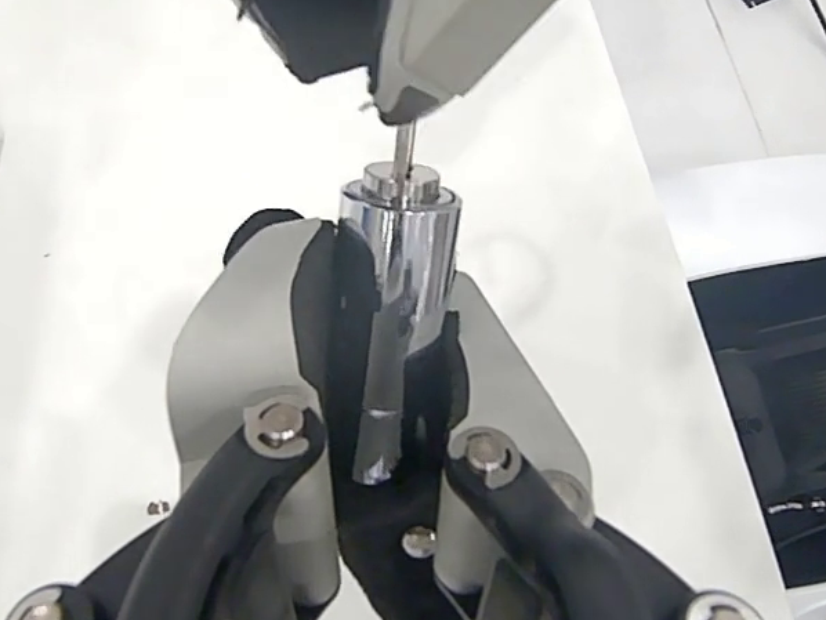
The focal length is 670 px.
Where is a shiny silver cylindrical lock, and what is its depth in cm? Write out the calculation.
Location: (405, 227)
Opposite edges: (400, 182), (400, 456)
Size in the image = 456 − 182 = 274 px
Real size ≈ 4.6 cm
Distance = focal length × real size ÷ size in the image = 670 × 4.6 ÷ 274 = 11.2 cm
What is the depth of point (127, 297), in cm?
32.0
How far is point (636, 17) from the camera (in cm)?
127.5
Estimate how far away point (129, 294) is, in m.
0.320
